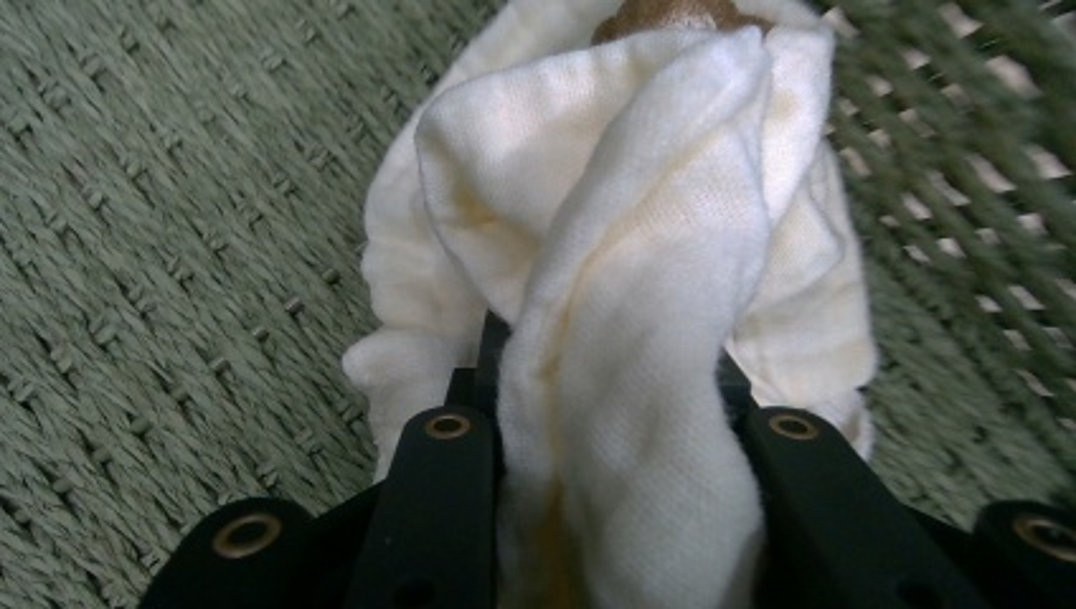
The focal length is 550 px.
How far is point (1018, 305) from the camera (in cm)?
11.3
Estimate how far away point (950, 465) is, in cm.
12.9
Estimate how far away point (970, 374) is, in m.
0.130
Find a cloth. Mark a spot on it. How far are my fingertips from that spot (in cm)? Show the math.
Where the fingertips would meet: pixel (585, 341), depth ≈ 11.4 cm
Cloth: pixel (607, 199), depth ≈ 7.3 cm
Ahead = object depth - fingertip depth = 7.3 - 11.4 = -4.1 cm
Right of the fingertips ≈ 0.0 cm
Down from the fingertips ≈ -2.1 cm
Total distance = √(ahead² + right² + down²) = √((-4.1)² + 0.0² + (-2.1)²) = 4.6 cm
